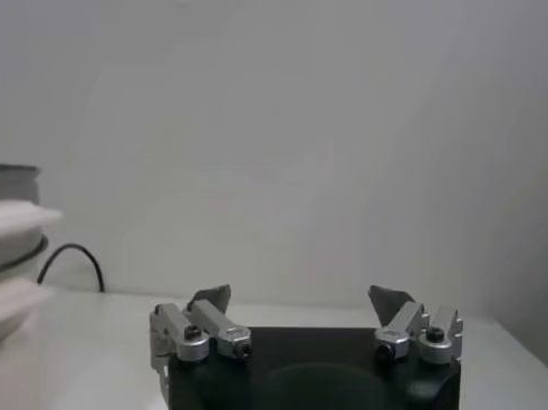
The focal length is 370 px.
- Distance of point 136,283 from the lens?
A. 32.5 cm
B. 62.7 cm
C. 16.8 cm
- B. 62.7 cm
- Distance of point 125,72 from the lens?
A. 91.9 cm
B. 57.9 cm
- B. 57.9 cm
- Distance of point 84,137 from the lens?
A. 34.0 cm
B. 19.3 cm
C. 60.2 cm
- C. 60.2 cm
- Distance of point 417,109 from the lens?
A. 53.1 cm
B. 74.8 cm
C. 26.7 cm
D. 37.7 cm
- A. 53.1 cm
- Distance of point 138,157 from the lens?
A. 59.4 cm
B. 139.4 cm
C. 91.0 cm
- A. 59.4 cm
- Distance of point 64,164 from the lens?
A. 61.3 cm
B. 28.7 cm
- A. 61.3 cm
